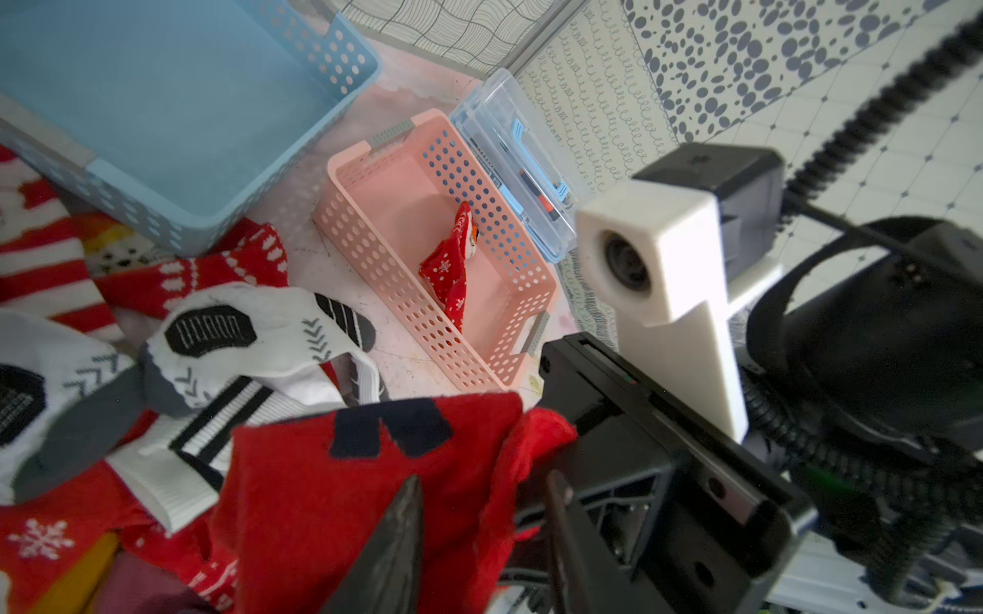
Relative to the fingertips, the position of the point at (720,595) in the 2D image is lower.
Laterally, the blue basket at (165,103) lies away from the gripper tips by 0.286 m to the left.
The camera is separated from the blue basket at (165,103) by 0.309 m.
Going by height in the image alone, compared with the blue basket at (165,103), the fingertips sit lower.
